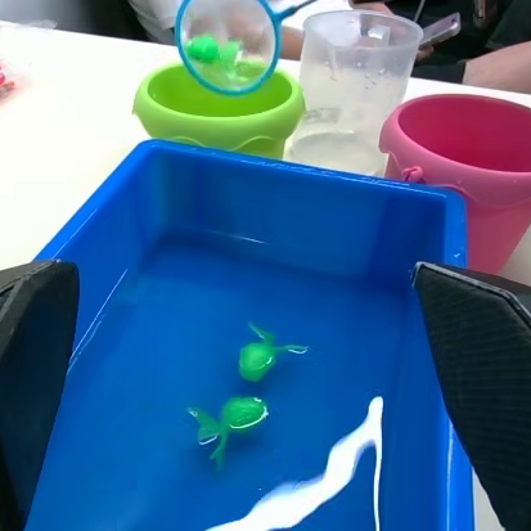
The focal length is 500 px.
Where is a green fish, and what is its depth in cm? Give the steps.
Position in the image: (243, 413)
Opposite edges: (198, 441), (258, 424)
Span in the image = √((258 - 198)² + (441 - 424)²) = 62 px
Physical span ≈ 2.9 cm
Depth = focal length · physical span / span in the image = 500 · 2.9 / 62 = 23.4 cm
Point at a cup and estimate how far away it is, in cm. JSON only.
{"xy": [509, 157], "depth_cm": 34.4}
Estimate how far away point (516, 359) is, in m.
0.066
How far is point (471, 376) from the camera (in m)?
0.077
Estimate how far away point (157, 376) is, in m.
0.265
